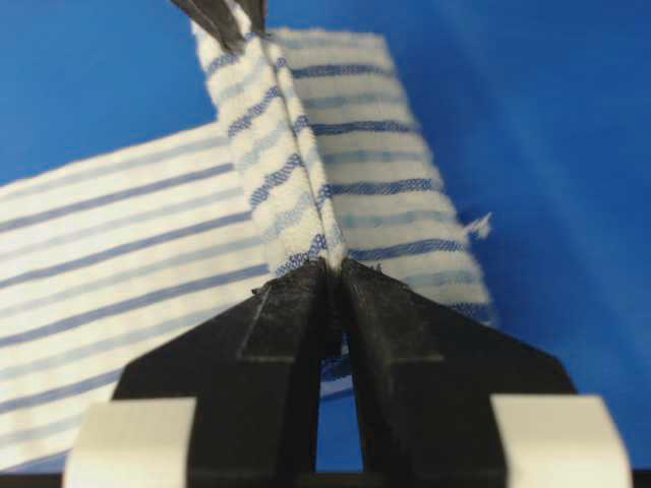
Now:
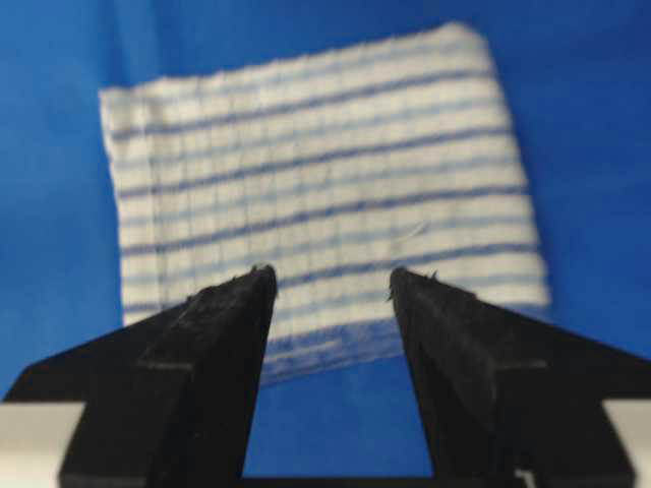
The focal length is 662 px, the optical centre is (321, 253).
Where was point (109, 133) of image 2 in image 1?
out of view
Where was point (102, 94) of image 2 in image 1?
out of view
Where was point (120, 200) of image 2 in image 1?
out of view
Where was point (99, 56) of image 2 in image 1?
out of view
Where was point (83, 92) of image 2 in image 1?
out of view
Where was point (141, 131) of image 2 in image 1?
out of view
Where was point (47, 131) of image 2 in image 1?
out of view
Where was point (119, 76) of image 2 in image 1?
out of view
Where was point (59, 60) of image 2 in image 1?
out of view
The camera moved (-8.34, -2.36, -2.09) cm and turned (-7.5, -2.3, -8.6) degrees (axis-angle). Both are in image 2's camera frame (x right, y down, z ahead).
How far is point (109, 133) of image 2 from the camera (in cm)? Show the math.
In image 1: out of view, so can't triangulate
Depth by eye ≈ 32.1 cm
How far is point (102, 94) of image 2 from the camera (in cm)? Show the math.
In image 1: out of view, so can't triangulate
Depth by eye ≈ 32.7 cm
